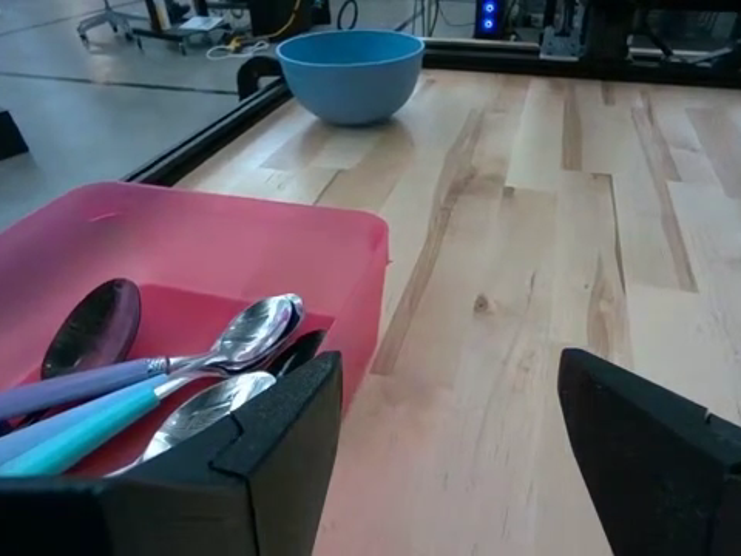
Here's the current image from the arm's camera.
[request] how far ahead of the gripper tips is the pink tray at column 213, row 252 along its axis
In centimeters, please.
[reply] 18 cm.
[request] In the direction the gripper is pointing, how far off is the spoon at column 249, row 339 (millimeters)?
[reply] 126 mm.
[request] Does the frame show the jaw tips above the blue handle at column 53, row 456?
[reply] Yes.
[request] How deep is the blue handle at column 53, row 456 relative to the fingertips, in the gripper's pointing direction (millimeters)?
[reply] 62 mm.
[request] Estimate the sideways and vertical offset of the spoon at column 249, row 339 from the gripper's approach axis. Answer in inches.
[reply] Left: 3 in, down: 2 in.
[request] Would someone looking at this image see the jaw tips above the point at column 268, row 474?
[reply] Yes.
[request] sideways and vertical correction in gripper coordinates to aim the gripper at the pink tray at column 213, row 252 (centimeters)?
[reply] Left: 12 cm, down: 3 cm.
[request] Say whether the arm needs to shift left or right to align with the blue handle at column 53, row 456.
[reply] Left.
